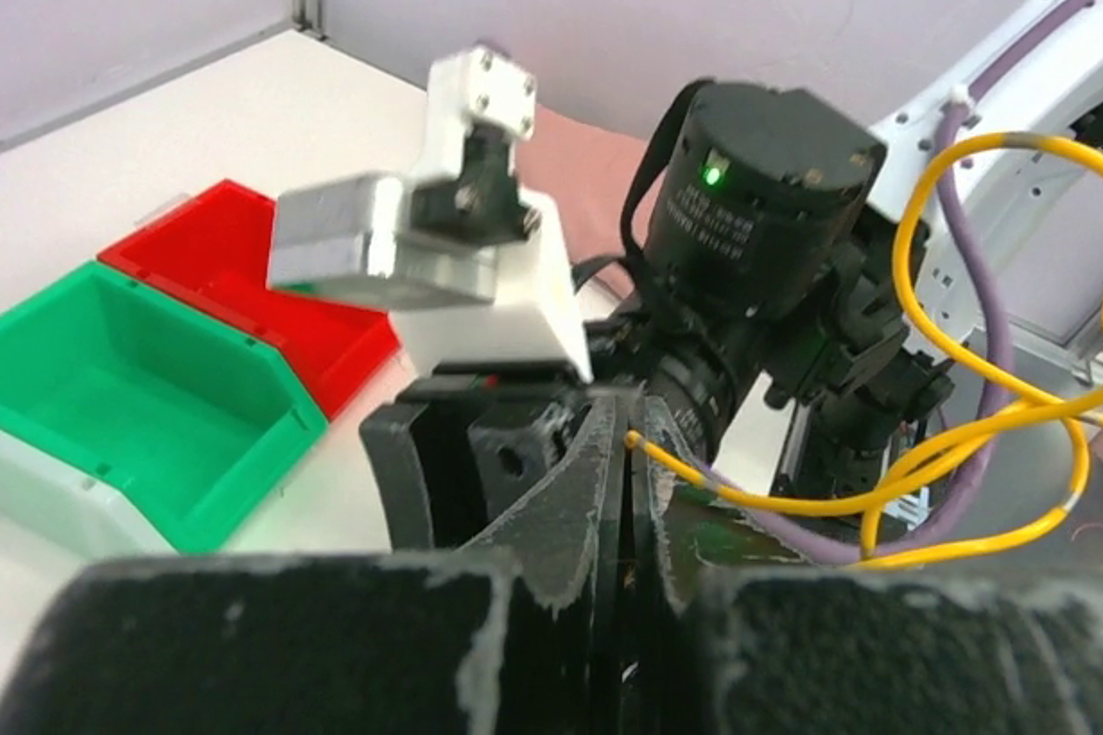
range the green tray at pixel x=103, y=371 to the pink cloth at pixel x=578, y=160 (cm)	45
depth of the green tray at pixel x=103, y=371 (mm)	526
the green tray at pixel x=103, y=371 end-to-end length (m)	0.18
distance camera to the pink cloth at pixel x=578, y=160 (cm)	80
